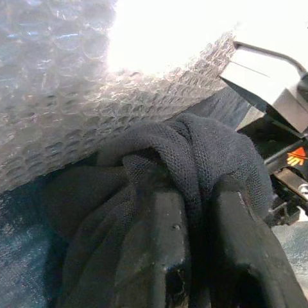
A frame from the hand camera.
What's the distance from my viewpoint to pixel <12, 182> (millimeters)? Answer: About 119 mm
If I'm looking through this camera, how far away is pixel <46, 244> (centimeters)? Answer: About 19.9 cm
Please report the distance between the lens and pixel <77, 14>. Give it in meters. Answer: About 0.071 m
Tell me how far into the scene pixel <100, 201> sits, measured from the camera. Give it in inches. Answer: About 4.9 in
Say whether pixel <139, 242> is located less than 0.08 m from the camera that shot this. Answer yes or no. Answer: Yes
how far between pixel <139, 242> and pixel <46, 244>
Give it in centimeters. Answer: About 16.4 cm
